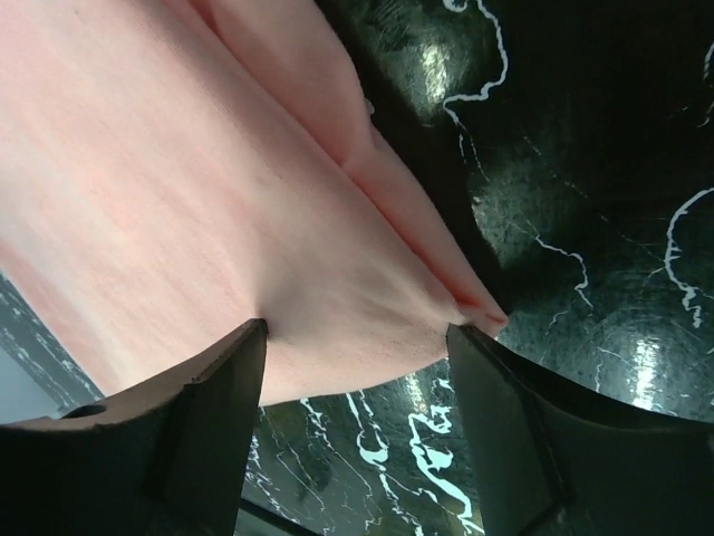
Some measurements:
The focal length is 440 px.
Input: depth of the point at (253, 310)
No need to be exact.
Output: 0.16 m
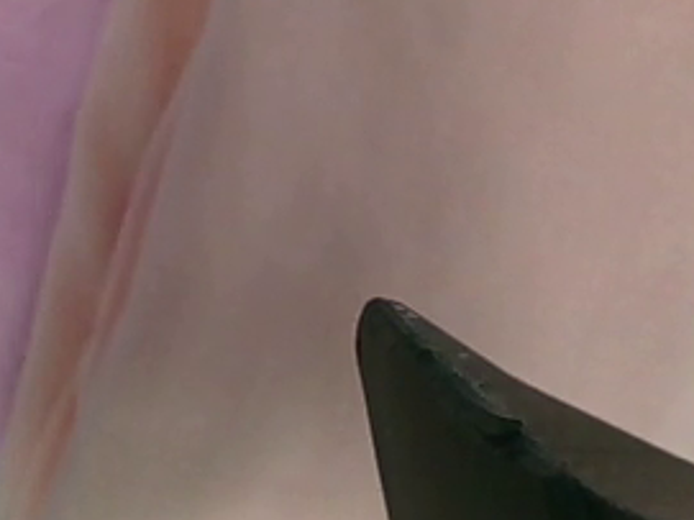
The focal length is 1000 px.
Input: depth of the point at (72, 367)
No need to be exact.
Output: 0.17 m
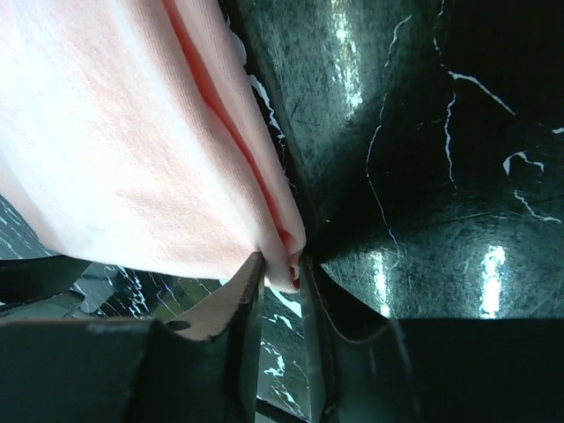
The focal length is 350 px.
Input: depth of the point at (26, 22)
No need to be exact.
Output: 0.12 m
